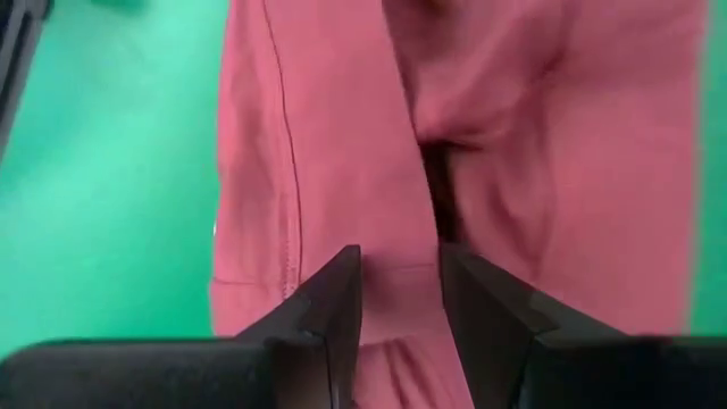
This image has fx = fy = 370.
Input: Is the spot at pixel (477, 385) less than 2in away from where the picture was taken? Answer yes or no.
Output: No
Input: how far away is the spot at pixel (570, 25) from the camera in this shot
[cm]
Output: 11.8cm
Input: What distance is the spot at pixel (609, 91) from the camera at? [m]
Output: 0.122m
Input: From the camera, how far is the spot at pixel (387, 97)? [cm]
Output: 12.0cm
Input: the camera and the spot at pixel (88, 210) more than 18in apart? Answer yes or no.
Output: No
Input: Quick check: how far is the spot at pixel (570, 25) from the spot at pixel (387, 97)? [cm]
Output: 6.3cm
